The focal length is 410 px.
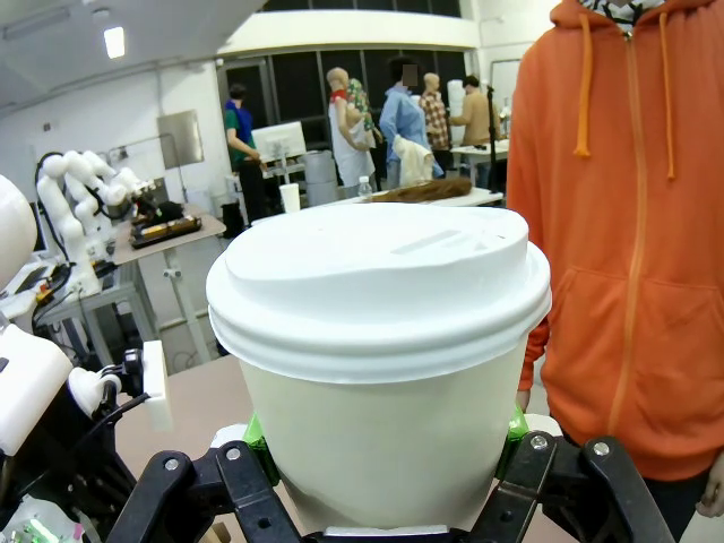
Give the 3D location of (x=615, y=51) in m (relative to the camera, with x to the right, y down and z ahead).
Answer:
(0.258, -0.234, 0.317)

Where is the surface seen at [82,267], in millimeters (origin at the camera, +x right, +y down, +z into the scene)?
(-1410, -63, 1734)

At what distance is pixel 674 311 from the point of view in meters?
0.337

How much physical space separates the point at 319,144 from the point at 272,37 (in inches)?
77.02

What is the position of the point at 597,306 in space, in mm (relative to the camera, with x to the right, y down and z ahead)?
(264, 29, 411)

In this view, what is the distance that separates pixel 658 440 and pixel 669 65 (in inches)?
16.58

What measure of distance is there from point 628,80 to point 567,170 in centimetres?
12.6

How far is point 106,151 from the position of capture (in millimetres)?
4945

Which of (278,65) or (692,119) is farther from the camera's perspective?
(278,65)

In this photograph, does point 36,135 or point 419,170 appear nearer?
point 419,170

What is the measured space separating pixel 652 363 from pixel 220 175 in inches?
251.50

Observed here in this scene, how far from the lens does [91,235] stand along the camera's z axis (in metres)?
2.418

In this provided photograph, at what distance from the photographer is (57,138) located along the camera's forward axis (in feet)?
14.591

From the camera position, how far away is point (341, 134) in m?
3.011

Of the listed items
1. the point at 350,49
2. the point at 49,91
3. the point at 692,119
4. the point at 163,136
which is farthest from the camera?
the point at 350,49

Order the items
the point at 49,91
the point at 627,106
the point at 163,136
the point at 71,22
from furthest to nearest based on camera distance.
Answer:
the point at 163,136
the point at 49,91
the point at 71,22
the point at 627,106

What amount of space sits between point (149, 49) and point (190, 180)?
85.52 inches

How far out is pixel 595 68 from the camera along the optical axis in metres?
0.341

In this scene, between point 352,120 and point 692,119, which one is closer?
point 692,119

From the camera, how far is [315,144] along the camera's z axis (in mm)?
6547

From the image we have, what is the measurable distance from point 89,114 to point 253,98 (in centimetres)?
255.9

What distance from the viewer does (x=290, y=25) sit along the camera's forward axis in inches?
219.52

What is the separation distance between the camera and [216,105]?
5.660 m
